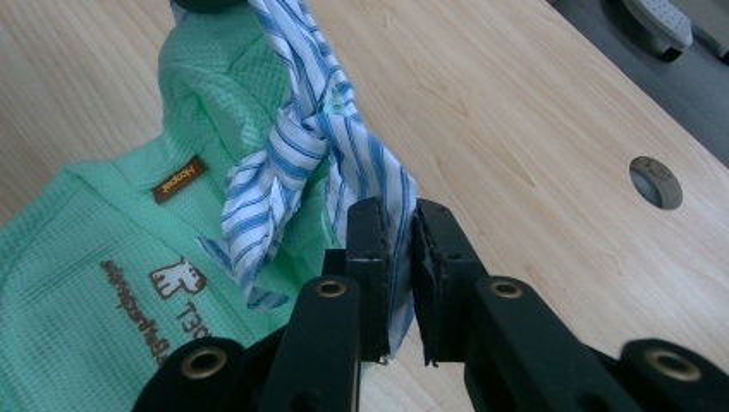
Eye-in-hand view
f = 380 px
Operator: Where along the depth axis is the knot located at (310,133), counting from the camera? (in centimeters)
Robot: 9.6
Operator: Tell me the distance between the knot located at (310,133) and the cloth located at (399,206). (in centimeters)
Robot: 3.0
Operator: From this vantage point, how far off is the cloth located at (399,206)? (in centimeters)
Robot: 8.9
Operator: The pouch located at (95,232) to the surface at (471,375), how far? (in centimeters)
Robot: 19.3
